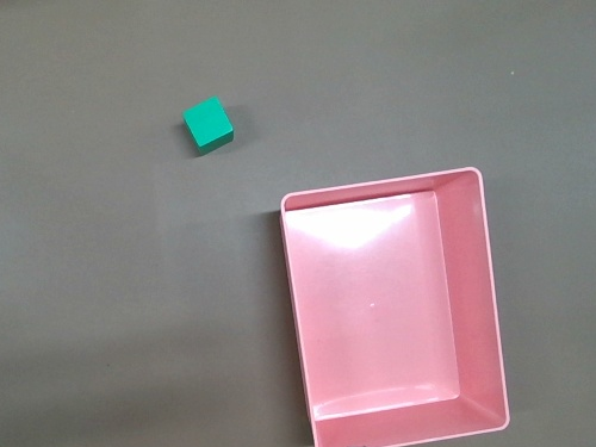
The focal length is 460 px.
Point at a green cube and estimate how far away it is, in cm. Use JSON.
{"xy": [208, 122], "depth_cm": 58.0}
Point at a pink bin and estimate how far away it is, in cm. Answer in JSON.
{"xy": [390, 265], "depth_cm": 64.3}
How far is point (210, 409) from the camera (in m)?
0.651
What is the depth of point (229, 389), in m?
0.649
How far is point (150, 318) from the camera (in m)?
0.640
